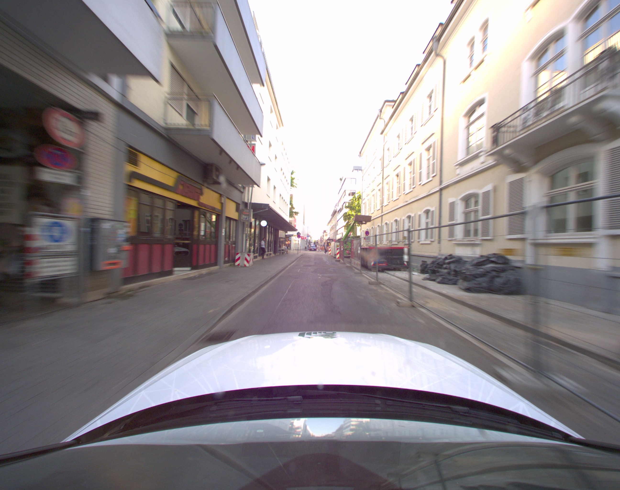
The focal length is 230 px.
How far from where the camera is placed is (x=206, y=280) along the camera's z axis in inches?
328

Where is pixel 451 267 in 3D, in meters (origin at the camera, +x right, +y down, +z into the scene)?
(6.34, 1.10, 10.68)

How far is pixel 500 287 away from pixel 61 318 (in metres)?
11.1

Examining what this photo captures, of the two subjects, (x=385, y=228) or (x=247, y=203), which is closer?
(x=247, y=203)

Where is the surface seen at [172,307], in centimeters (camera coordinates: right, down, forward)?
(-313, 139, 512)

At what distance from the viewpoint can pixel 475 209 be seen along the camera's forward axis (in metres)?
10.6

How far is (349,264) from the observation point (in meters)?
18.7

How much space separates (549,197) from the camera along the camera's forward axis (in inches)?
294

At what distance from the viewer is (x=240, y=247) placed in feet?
46.9

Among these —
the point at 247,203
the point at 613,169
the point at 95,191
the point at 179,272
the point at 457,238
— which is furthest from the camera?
the point at 247,203

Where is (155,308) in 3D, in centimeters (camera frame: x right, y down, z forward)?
(-340, 136, 498)

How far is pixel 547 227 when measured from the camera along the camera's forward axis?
294 inches

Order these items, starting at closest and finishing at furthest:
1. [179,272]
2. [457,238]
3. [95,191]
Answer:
[95,191], [179,272], [457,238]

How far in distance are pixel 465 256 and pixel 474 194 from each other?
9.19 feet

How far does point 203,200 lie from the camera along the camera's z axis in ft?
31.5

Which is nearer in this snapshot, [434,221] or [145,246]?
[145,246]

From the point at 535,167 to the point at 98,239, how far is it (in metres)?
12.0

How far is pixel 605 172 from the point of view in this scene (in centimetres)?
557

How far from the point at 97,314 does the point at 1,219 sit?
10.8 feet

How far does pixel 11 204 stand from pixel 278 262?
43.6ft

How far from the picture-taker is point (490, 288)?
25.7ft

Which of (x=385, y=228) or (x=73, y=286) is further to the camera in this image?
(x=385, y=228)

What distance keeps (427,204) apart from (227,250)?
12.5m
